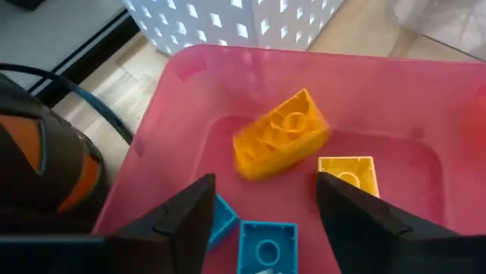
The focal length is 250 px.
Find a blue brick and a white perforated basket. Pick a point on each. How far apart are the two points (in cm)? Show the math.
Blue brick: at (267, 251), depth ≈ 13.6 cm
White perforated basket: at (270, 23), depth ≈ 14.7 cm
Difference in the image plane ≈ 13.1 cm
Depth difference = 14.7 - 13.6 = 1.1 cm
Straight-line distance = √(difference in the image plane² + depth difference²) = √(13.1² + 1.1²) = 13.1 cm
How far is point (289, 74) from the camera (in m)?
0.152
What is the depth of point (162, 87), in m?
0.146
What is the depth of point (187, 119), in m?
0.176
